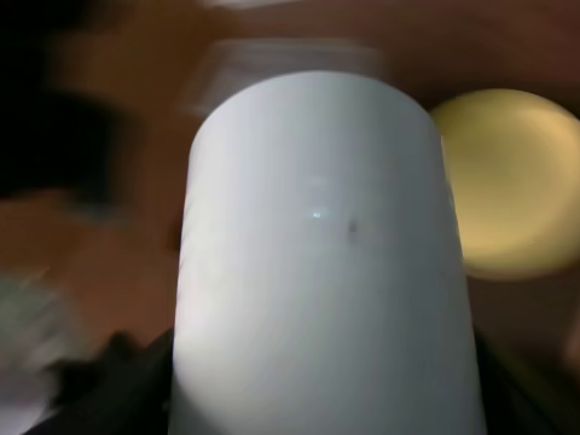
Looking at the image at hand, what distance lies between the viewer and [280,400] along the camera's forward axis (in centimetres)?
6.7

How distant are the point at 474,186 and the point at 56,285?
0.911m

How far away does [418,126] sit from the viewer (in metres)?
0.098

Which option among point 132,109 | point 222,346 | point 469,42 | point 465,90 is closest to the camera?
point 222,346

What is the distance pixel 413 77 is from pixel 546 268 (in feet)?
0.973

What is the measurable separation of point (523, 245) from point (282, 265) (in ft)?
1.088

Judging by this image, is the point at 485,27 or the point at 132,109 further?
the point at 132,109

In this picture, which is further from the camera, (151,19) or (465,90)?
(151,19)

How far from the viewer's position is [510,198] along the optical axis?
0.358 metres

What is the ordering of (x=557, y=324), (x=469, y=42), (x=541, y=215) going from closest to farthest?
(x=557, y=324) → (x=541, y=215) → (x=469, y=42)

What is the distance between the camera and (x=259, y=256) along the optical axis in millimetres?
78

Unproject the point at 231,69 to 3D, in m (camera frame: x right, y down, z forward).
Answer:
(-0.099, -0.253, 0.677)

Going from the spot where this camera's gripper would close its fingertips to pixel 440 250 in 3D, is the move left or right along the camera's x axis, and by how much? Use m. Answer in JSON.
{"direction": "right", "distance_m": 0.027}

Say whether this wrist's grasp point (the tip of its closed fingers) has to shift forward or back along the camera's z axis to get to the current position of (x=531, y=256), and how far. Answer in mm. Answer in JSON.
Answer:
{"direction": "forward", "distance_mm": 234}

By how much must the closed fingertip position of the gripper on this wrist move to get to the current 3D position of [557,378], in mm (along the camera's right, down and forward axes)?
(199, 90, 191)

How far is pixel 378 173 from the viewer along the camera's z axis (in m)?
0.084

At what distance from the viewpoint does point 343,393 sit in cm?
6.7

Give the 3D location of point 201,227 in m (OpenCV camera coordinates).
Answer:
(-0.020, 0.002, 0.090)

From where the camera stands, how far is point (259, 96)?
0.306 ft

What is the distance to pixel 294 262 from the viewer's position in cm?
7.6

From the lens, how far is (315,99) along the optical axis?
0.295ft

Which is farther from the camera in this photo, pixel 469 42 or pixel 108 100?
pixel 108 100

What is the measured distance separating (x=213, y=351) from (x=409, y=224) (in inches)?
1.84

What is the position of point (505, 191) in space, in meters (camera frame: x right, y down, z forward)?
(0.208, -0.025, 0.364)

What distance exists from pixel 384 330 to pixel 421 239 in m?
0.022

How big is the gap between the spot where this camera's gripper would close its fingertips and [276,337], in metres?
0.028

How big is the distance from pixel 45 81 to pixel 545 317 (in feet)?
1.257
